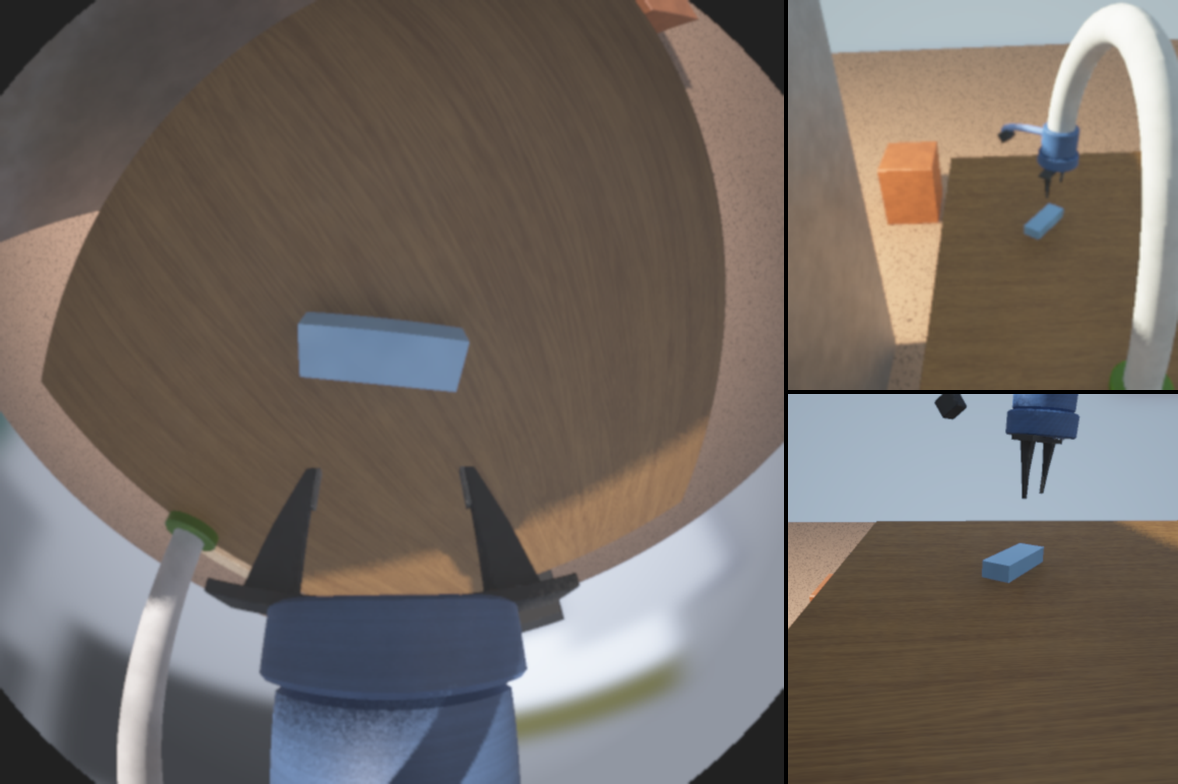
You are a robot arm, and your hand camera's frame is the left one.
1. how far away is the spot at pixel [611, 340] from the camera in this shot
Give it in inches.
Estimated at 7.8 in.
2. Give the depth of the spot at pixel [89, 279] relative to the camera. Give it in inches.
It's roughly 6.2 in from the lens.
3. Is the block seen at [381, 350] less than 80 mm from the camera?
nope
